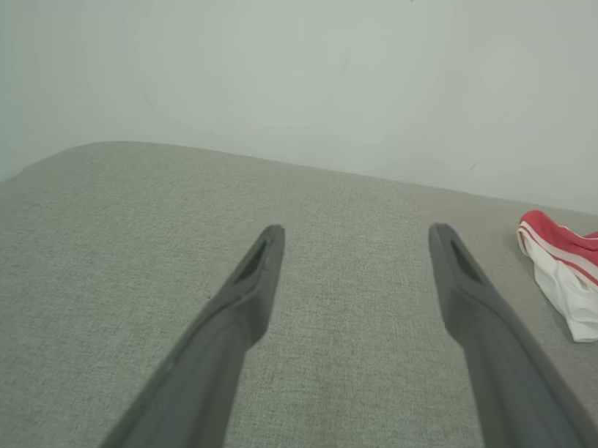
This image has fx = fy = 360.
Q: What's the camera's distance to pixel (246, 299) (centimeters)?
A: About 8.4 centimeters from the camera.
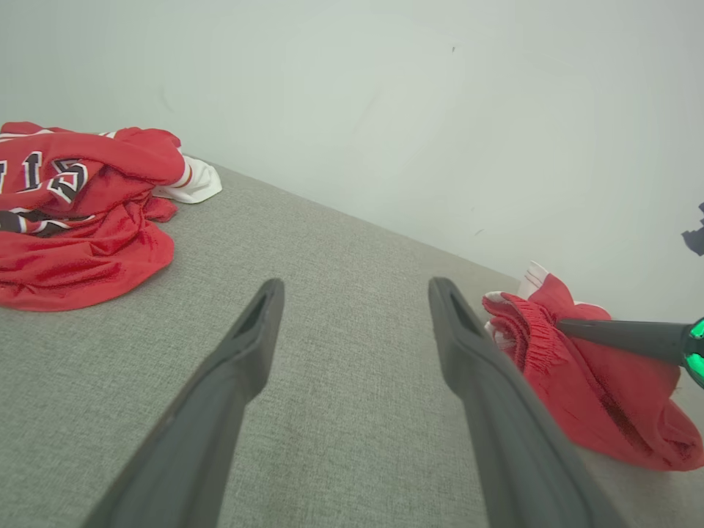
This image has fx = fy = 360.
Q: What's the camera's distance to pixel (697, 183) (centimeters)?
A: About 60.0 centimeters from the camera.
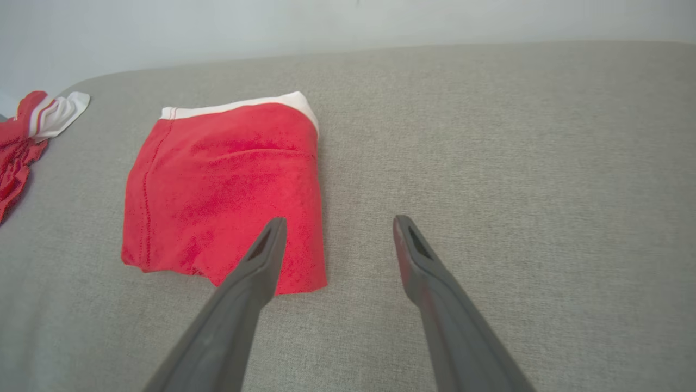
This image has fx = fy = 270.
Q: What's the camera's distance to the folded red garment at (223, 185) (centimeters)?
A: About 20.0 centimeters from the camera.
